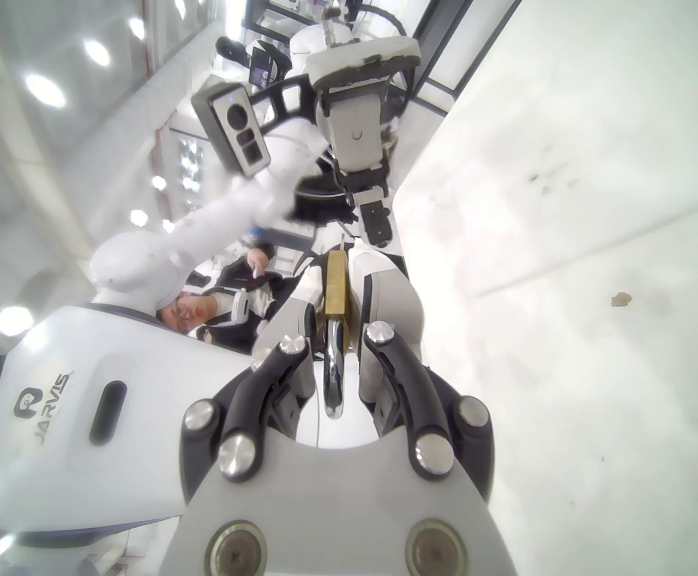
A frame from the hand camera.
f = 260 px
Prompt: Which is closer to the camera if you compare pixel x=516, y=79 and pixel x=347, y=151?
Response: pixel x=347, y=151

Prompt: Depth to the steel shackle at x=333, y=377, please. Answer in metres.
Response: 0.096 metres

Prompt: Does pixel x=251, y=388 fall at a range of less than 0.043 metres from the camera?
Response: no

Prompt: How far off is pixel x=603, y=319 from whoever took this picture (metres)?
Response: 0.205 metres

